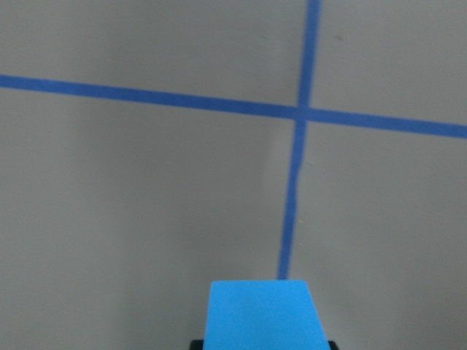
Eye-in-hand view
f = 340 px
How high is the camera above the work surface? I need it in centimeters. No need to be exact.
27 cm
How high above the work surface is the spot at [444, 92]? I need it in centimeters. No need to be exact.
0 cm
